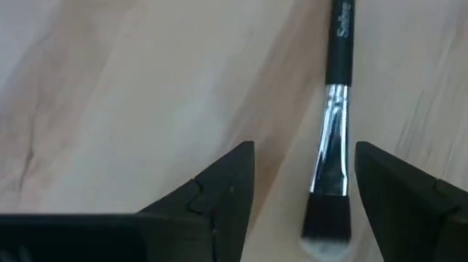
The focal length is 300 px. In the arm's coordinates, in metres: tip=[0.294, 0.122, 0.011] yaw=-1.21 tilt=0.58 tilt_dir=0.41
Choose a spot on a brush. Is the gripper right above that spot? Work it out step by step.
Brush: at (331, 120)
Spot straight below the gripper: (304, 159)
Offset right in the image: about 0.012 m
Offset up in the image: about 0.018 m
Image right, in the arm's axes = (cos(yaw), sin(yaw)) = (cos(-1.21), sin(-1.21)) = (0.353, -0.936)
Image up, in the arm's axes = (-sin(yaw), cos(yaw)) = (0.936, 0.353)
Move = offset right * image right + offset up * image up = 0.012 * (0.353, -0.936) + 0.018 * (0.936, 0.353) = (0.021, -0.005) m
Target = tip + move = (0.294, 0.122) + (0.021, -0.005) = (0.315, 0.117) m
Distance to move = sqrt(0.021^2 + (-0.005)^2) = 0.022 m
Lined up (within 0.02 m)? 0.022 >= 0.02, so no
